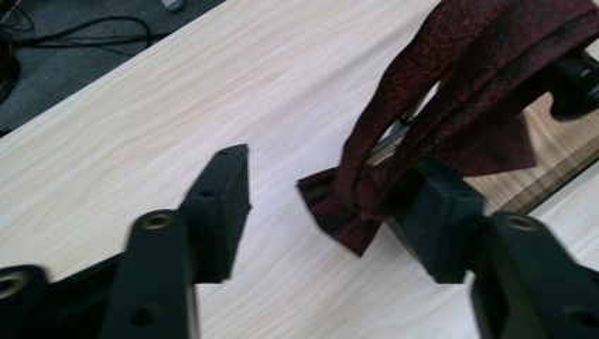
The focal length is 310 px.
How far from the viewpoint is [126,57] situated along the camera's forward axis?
113.4cm

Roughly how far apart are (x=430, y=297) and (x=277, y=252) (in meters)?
0.116

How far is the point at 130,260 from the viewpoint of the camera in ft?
0.200

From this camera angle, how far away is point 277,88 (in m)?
0.288

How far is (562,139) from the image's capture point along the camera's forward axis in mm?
236

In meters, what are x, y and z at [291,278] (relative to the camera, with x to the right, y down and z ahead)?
(-0.006, 0.083, 0.233)

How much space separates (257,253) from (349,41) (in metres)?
0.214

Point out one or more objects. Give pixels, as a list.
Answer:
- bow tie (452, 106)
- peg (575, 81)

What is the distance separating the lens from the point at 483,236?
7.7 centimetres

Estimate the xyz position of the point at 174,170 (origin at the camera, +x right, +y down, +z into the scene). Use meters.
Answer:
(-0.111, 0.000, 0.272)

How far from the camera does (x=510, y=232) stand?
0.070 m

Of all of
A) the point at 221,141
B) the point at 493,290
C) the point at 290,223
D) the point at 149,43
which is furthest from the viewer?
the point at 149,43

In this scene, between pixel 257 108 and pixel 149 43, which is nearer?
pixel 257 108

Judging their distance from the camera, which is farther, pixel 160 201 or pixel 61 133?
pixel 61 133

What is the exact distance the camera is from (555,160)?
0.759 feet

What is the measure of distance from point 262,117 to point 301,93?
0.043 m

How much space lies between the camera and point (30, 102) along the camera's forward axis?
1.111 meters

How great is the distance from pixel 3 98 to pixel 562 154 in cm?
158.1
